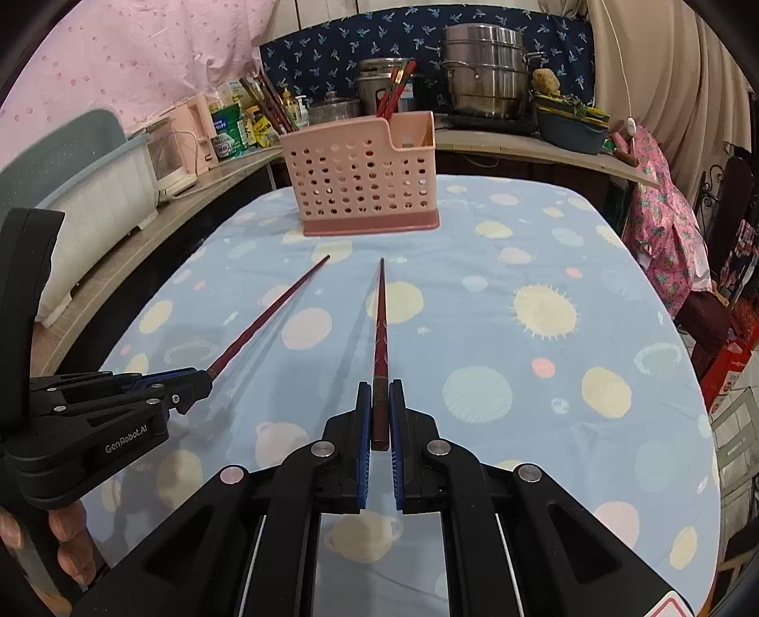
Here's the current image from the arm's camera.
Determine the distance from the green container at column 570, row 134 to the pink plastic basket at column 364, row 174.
approx. 677 mm
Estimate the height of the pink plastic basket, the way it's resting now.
approx. 138 mm
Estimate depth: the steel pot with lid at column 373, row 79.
approx. 740 mm
